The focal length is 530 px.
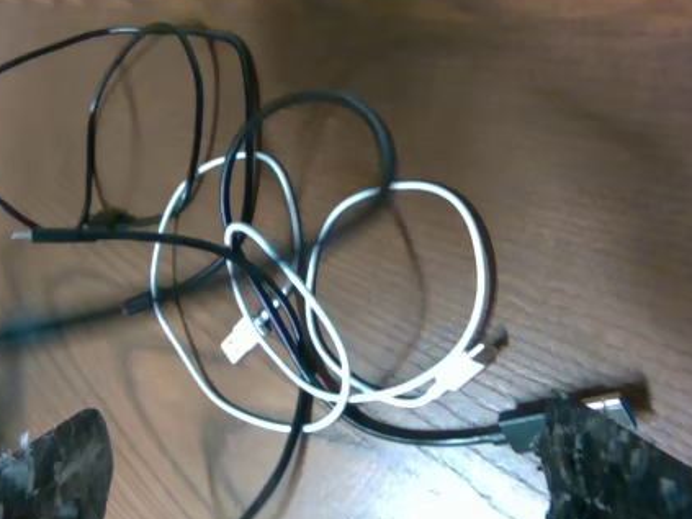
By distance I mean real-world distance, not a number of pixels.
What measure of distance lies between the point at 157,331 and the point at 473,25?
0.231 m

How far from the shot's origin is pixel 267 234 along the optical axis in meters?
0.270

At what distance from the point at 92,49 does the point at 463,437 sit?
15.20 inches

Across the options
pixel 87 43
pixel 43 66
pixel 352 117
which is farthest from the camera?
pixel 43 66

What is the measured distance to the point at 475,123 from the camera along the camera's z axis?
216 mm

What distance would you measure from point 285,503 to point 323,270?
10.8 cm

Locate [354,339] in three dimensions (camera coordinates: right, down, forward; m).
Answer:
(0.003, 0.035, 0.232)

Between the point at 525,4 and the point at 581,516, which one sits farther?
the point at 525,4

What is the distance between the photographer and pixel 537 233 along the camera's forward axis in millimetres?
196

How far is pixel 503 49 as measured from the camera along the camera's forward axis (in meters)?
0.213

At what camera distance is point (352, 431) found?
22.6 centimetres

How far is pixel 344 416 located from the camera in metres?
0.229

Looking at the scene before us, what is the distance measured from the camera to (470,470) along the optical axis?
19.6 centimetres

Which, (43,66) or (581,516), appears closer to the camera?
(581,516)

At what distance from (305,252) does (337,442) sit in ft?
0.288

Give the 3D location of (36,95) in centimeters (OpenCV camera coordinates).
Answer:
(-26.9, -14.2, 44.4)

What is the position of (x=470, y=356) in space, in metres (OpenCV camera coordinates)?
(0.046, 0.036, 0.201)

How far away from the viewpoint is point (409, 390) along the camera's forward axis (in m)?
0.215

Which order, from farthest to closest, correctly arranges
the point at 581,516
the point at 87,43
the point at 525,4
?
the point at 87,43, the point at 525,4, the point at 581,516

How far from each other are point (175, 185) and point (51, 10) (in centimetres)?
26.7

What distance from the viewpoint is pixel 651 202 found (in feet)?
0.582

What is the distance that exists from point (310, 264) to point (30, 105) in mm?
354

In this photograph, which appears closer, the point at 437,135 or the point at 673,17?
the point at 673,17
